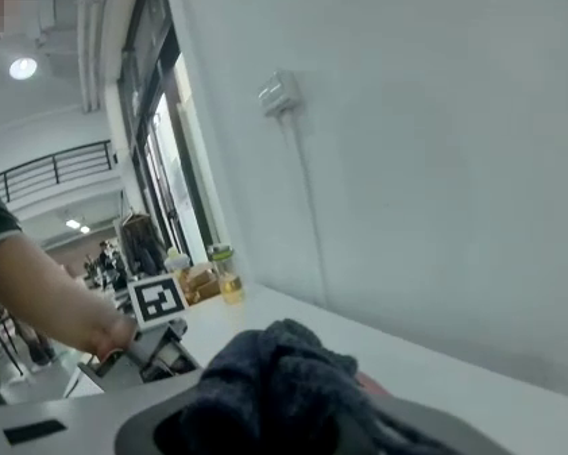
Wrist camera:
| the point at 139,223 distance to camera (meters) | 2.596 |
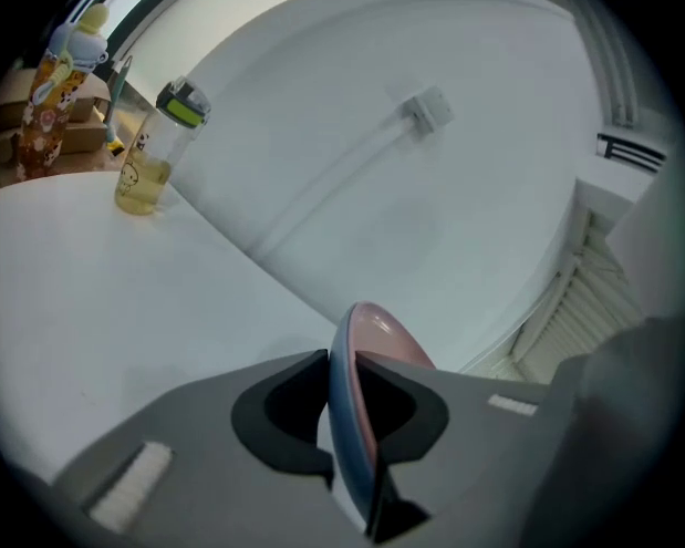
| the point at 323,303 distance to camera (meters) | 0.468 |
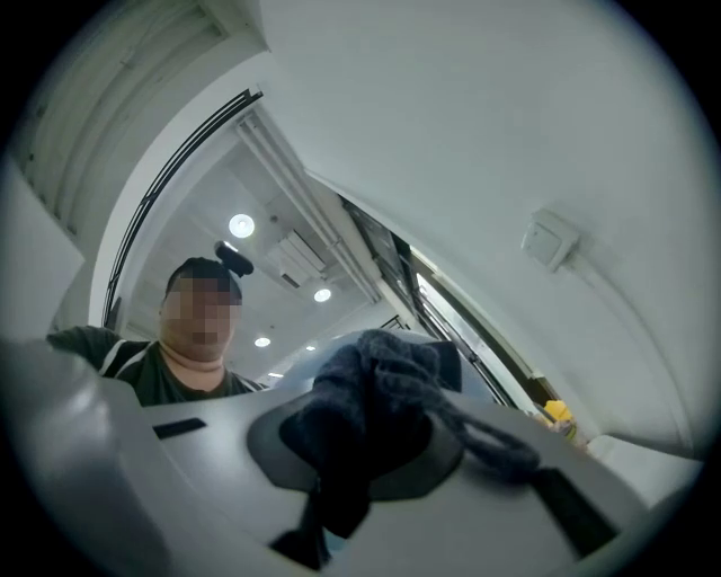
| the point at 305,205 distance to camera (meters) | 3.265 |
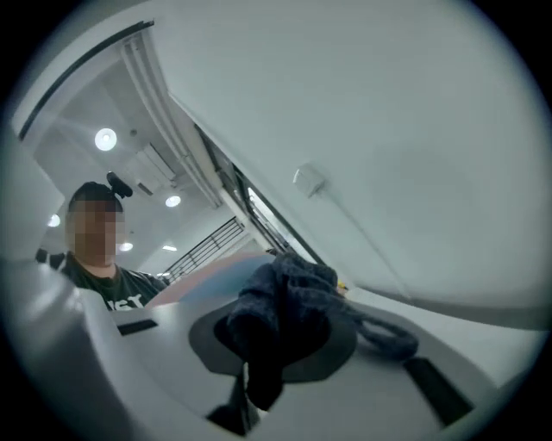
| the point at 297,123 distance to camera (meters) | 0.306 |
